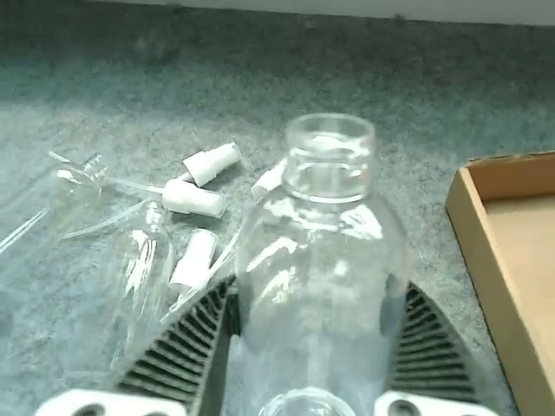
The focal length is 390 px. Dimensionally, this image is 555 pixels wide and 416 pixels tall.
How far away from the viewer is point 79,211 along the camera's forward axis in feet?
0.99

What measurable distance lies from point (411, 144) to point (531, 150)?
8.9 cm

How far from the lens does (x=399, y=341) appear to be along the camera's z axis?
0.319 ft

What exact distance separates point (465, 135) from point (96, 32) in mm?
392

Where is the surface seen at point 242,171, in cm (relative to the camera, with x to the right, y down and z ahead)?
(-3.6, -3.0, 31.2)

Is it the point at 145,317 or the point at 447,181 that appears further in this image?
the point at 447,181

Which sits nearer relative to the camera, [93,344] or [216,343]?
[216,343]

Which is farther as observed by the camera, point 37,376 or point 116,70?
point 116,70

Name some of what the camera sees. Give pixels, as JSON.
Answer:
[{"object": "bottle", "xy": [329, 185]}]

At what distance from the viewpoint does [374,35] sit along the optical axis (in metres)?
0.39

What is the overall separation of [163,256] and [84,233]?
67 mm

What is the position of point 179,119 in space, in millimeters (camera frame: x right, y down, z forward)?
(-96, -80, 349)

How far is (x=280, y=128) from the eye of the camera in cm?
33.3

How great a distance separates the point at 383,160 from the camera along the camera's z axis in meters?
0.31

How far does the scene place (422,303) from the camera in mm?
106

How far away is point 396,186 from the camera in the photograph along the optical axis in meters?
0.29

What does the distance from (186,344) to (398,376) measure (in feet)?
0.16

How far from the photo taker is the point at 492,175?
0.838 ft
